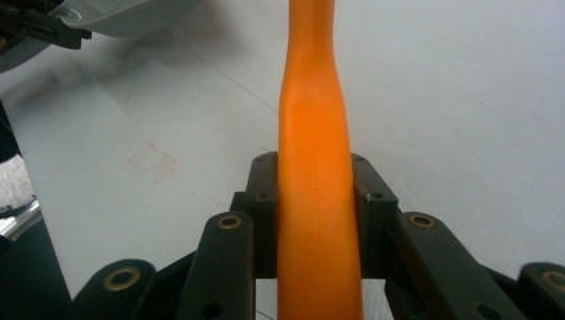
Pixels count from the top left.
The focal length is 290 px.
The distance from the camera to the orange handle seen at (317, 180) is 8.4cm.
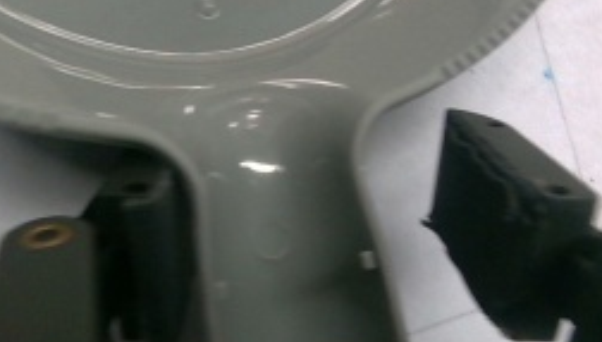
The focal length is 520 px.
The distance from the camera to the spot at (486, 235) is 8.3cm.
